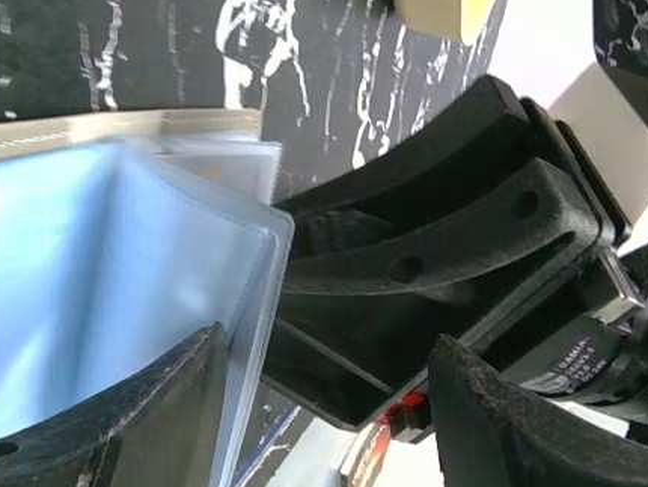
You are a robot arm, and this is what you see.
The camera is separated from the surface at (45, 229) by 13.9 centimetres.
The z-distance from the camera to the surface at (42, 36) is 13.5 centimetres.
Looking through the camera, the surface at (314, 50) is about 26.3 centimetres away.
The depth of the surface at (192, 288) is 14.4 centimetres.
Looking through the camera, the surface at (26, 21) is about 13.0 centimetres away.
The direct distance between the surface at (314, 50) and the surface at (479, 285) works out to 15.0 centimetres.
The distance from the camera to the surface at (463, 234) is 14.7 centimetres.
The surface at (479, 285) has a depth from the camera of 15.6 centimetres.
